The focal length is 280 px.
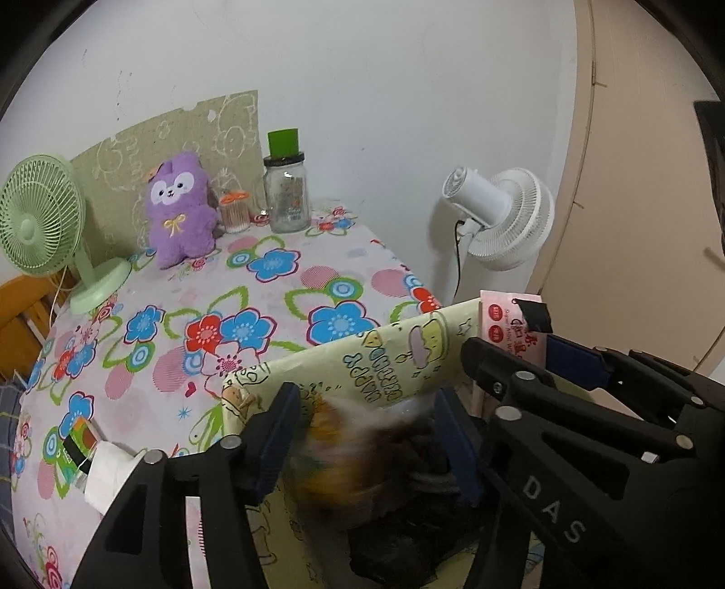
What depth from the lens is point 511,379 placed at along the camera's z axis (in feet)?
0.267

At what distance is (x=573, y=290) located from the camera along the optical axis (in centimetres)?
89.7

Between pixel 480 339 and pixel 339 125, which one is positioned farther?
pixel 339 125

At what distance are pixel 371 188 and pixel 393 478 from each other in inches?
24.85

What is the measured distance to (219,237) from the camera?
0.481 meters

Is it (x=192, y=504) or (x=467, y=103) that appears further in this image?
(x=467, y=103)

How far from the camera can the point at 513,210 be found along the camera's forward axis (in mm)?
558

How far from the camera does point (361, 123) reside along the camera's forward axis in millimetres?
514

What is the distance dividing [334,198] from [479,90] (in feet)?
1.686

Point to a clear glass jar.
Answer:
(287,193)

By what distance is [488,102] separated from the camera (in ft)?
1.811

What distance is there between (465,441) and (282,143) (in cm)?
47.1

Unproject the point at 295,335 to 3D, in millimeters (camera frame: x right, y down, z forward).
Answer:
(-76, 21, 294)

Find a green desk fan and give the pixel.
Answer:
(39, 218)

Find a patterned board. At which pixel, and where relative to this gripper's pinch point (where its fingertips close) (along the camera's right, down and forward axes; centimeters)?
(181, 136), offset (-36.3, -39.2, 24.4)

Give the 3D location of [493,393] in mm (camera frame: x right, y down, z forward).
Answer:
(50, 30, 98)

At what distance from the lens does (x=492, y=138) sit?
635mm

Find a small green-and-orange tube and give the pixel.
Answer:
(79,447)

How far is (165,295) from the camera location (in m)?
0.348

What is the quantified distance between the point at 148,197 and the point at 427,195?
67.4cm

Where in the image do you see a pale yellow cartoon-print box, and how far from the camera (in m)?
(363,362), 0.166 m

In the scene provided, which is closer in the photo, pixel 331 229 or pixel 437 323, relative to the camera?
pixel 437 323

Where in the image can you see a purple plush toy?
(178, 210)
